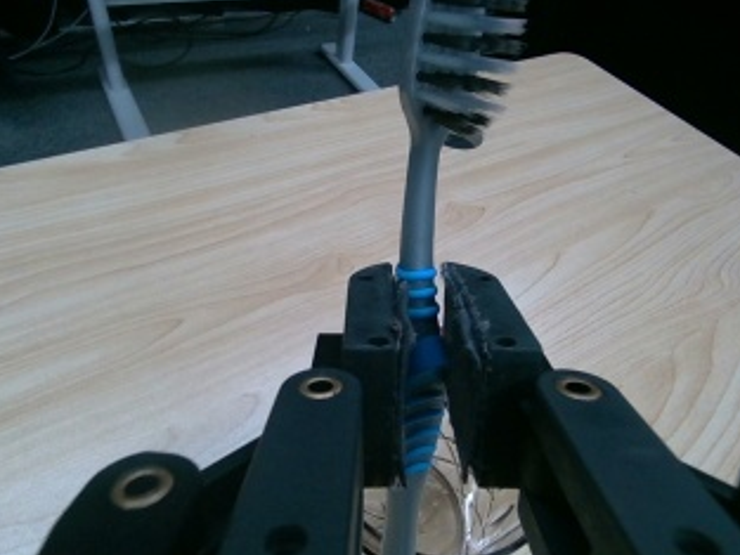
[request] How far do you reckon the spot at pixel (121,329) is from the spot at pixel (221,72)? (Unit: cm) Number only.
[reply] 164.8
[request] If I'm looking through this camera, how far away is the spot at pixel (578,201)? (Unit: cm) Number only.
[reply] 41.2
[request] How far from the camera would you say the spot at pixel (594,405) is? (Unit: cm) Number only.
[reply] 6.7
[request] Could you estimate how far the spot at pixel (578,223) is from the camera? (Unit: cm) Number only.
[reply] 39.4
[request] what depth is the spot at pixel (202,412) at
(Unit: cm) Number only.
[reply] 25.4
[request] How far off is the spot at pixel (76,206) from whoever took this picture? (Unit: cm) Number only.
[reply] 33.2
